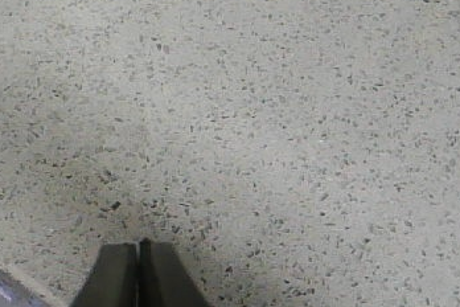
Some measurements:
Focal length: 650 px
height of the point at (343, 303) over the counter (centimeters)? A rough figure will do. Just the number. 0
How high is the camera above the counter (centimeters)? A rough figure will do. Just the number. 22
